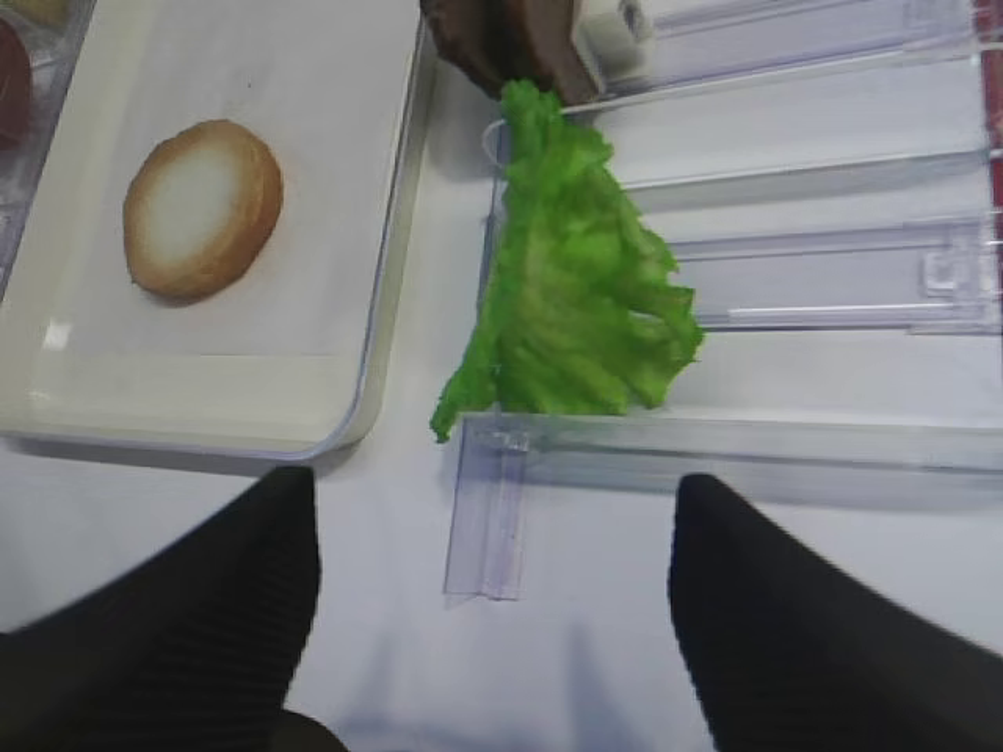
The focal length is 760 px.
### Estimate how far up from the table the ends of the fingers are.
0.154m

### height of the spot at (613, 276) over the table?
0.069m

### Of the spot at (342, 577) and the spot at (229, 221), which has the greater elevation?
the spot at (229, 221)

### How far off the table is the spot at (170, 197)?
0.021m

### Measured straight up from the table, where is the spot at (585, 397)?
0.024m

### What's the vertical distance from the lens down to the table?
0.267m

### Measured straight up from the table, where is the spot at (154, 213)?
0.021m

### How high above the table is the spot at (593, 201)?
0.084m

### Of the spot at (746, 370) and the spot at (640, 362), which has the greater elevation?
the spot at (640, 362)

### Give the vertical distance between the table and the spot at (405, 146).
0.015m

